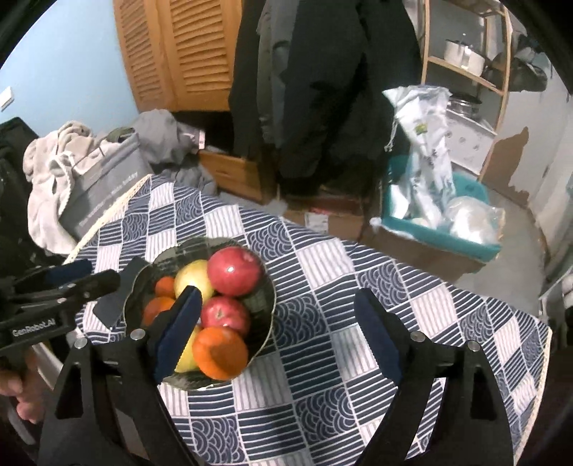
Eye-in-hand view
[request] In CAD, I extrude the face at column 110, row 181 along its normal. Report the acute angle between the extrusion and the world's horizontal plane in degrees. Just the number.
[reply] 3
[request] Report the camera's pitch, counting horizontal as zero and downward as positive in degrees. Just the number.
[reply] 50
